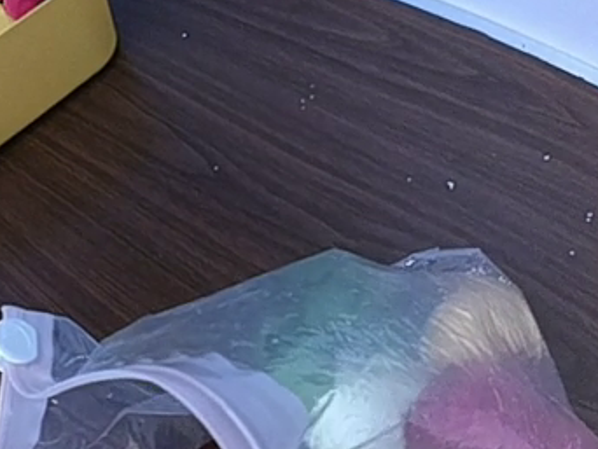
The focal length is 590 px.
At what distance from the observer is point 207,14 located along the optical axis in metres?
0.538

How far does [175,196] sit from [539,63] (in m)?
0.335

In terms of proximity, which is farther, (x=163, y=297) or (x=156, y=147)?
(x=156, y=147)

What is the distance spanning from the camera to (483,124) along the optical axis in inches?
18.21

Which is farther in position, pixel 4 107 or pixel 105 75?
pixel 105 75

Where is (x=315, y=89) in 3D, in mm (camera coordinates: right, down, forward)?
(14, -112, 488)

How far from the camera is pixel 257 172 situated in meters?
0.457

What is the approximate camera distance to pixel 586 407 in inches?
14.14

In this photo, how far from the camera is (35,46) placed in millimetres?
423

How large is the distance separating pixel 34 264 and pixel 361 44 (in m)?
0.335

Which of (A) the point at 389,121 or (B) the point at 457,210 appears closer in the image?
(B) the point at 457,210

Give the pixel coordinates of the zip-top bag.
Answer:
[390,366]

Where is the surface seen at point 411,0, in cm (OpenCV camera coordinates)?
(11.0, -21.1, 53.0)

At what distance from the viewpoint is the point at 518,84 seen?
0.478 m

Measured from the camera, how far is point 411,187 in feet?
1.451

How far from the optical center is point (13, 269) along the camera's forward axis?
1.416ft

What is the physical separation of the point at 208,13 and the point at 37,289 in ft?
0.991

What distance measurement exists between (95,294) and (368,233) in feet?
0.674
